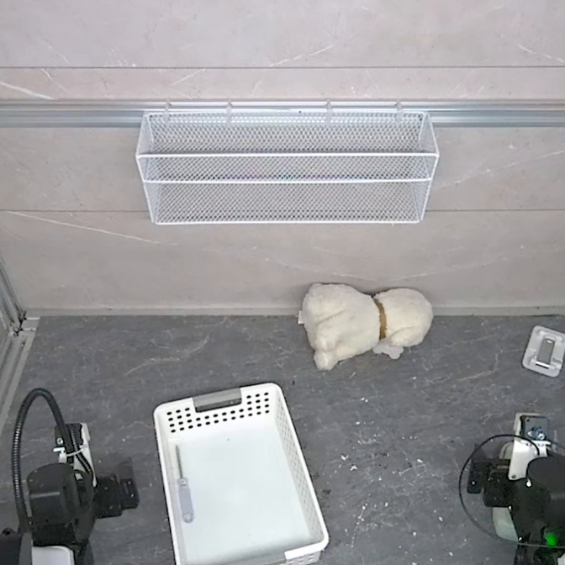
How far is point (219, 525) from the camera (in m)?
0.94
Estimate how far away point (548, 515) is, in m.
0.72
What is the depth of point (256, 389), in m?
1.02
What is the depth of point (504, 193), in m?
1.07
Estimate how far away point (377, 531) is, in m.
0.94
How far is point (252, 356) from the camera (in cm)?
116.9
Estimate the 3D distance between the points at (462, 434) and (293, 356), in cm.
33.7
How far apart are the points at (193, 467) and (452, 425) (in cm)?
45.1
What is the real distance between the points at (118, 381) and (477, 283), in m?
0.73
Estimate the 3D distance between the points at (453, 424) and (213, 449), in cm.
41.8
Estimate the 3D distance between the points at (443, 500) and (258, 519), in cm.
29.6
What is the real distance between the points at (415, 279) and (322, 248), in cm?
20.6
